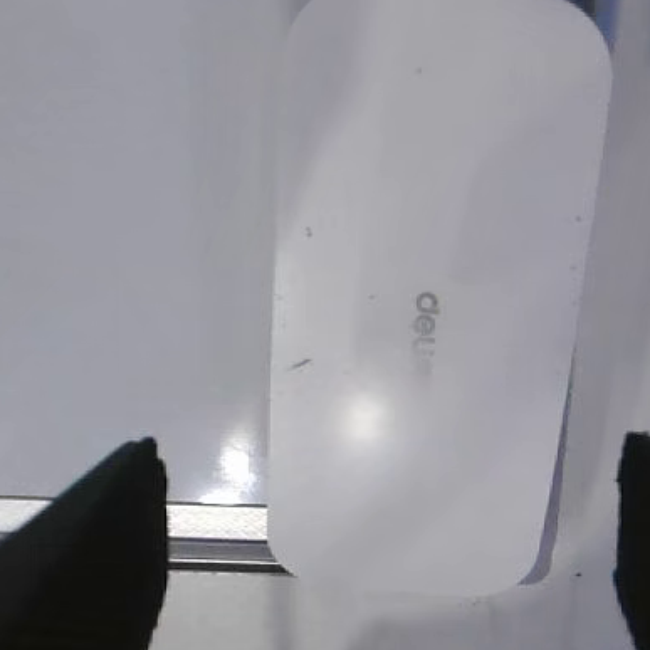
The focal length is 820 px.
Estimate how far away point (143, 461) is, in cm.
10.8
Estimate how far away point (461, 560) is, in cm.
18.8
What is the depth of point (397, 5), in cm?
15.5
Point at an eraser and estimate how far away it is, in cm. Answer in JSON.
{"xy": [437, 281], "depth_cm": 16.3}
